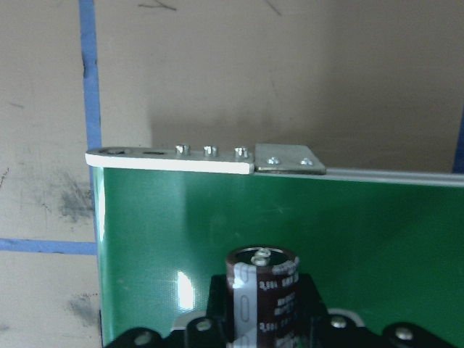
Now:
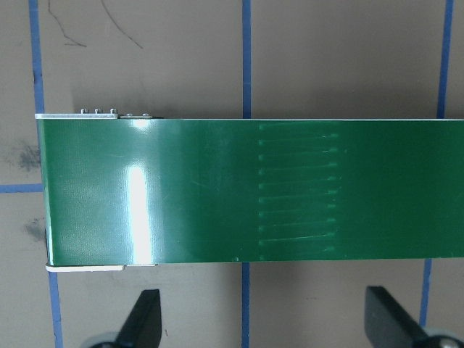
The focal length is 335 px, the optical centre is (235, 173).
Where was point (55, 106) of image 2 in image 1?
[119, 117]
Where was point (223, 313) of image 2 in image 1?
out of view
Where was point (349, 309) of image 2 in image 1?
out of view
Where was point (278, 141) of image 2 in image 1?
out of view
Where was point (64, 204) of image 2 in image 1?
[137, 323]
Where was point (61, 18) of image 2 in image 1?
out of view
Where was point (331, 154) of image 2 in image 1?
out of view
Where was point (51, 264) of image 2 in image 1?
out of view
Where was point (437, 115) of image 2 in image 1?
out of view
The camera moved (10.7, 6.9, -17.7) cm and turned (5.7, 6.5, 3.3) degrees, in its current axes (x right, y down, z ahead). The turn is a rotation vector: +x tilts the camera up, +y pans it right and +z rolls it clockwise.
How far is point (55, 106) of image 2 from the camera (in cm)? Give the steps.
Same point in image 1: (119, 117)
Lens distortion: small
Corrected for the turn = (119, 117) rotated by (-5.7, -6.5, -3.3) degrees = (74, 157)
Shift in y = 157 - 106 = 51 px
Pixels from centre = 157 - 173 = -16 px
Depth = (focal length · move down - pixels from centre · move ahead) / shift = (335 · 6.9 - (-16) · (-17.7)) / 51 = (2311.5 - 283.2) / 51 = 2028.3 / 51 = 39.8 cm
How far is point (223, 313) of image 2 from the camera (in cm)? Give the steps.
Same point in image 1: out of view, so can't triangulate
Depth ≈ 43.8 cm
